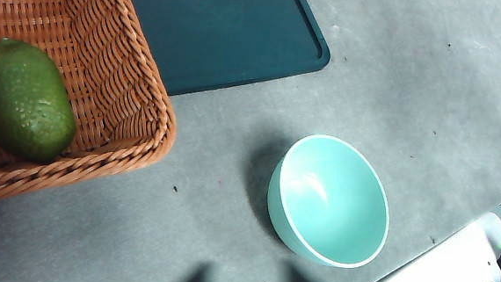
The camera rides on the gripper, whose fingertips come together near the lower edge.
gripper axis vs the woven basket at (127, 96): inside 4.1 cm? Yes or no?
No.
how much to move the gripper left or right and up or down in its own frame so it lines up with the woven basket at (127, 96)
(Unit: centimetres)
9.2 cm left, 2.1 cm up.
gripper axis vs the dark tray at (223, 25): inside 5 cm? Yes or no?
No.
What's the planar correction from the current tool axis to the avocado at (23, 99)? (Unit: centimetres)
13.9 cm left, 2.8 cm up.
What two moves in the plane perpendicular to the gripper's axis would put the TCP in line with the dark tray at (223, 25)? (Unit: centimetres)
2.7 cm left, 7.2 cm up.
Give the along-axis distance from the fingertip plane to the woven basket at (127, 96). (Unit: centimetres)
19.8 cm.
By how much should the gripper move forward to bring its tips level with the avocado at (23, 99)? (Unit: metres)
0.142 m.
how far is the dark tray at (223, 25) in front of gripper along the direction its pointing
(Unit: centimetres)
34.3 cm.
